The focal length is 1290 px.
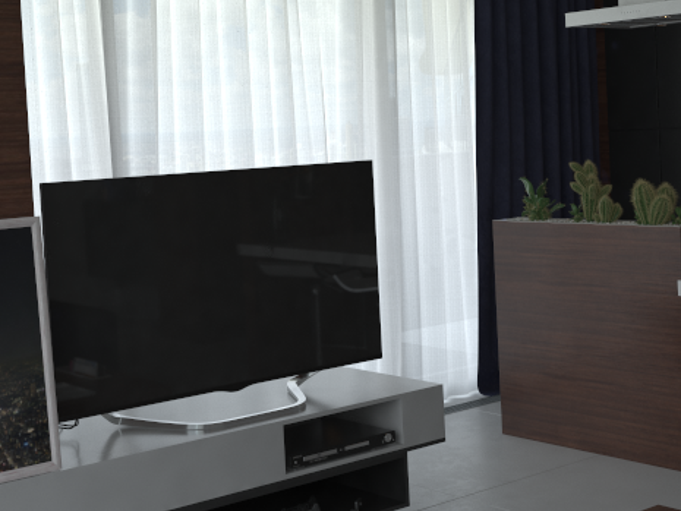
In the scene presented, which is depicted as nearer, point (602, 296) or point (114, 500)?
point (114, 500)

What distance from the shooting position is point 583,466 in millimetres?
5208

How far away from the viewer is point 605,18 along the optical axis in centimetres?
539

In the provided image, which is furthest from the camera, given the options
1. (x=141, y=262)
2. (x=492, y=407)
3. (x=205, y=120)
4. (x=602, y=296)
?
(x=492, y=407)

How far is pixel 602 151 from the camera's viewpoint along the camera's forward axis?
7160mm

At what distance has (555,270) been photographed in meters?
5.46

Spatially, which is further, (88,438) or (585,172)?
(585,172)

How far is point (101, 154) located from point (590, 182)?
2.03 m

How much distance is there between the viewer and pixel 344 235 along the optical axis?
4.47 m

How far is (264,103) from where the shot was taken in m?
5.84

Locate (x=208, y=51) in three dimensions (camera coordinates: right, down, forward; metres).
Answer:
(-0.57, -0.89, 5.66)

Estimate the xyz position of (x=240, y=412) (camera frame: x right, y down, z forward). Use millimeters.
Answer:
(-320, 505, 4247)

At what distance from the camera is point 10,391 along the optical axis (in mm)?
3567

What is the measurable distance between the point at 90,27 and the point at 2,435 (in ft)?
7.44

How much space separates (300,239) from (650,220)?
1.54 meters

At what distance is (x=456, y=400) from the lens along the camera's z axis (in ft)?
21.6

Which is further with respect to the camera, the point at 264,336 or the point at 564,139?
the point at 564,139

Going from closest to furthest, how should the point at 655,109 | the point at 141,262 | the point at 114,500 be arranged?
the point at 114,500, the point at 141,262, the point at 655,109

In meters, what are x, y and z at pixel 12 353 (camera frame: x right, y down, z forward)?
(-0.88, 0.26, 3.57)

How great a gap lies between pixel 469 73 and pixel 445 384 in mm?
1591

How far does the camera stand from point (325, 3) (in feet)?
19.7

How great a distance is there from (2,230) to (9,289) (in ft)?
0.52

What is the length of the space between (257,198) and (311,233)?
25cm
